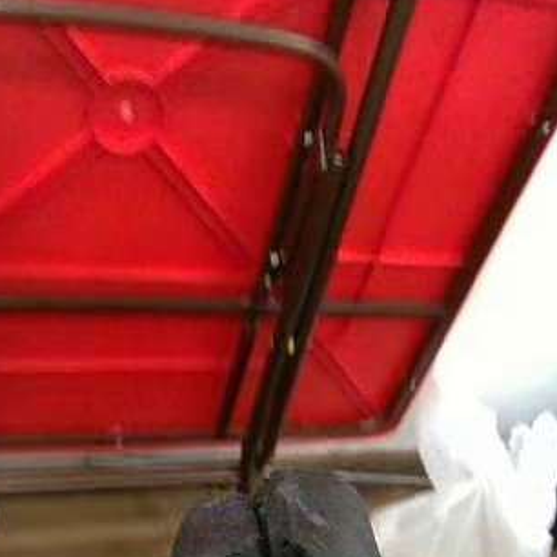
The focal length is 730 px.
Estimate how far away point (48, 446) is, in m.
0.91
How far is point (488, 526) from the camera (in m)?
0.99
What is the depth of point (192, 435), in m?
0.96
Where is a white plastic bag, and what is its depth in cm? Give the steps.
Pixel: (472, 537)
Endpoints: (392, 505), (548, 549)
Span in the image = sqrt((548 - 392)**2 + (549 - 505)**2) = 162 px
Actual span ~ 20.8 cm
Distance from the camera = focal length * actual span / span in the image = 730 * 20.8 / 162 = 93.7 cm
